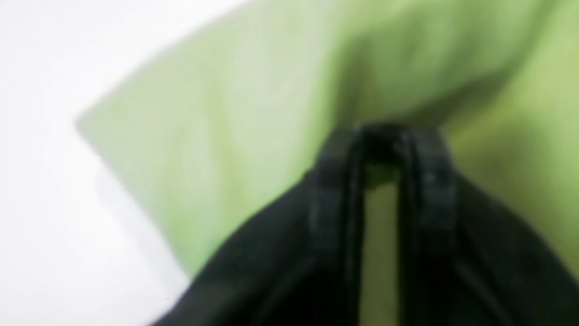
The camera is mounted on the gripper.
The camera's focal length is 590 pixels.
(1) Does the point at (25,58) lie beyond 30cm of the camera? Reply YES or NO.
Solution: NO
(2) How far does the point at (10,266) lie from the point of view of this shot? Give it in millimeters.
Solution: 158mm
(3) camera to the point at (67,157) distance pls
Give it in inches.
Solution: 6.4in
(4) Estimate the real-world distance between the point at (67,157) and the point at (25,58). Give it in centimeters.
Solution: 2.9cm
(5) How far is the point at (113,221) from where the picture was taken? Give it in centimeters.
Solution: 15.6cm
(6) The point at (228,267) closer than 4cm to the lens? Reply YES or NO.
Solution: NO
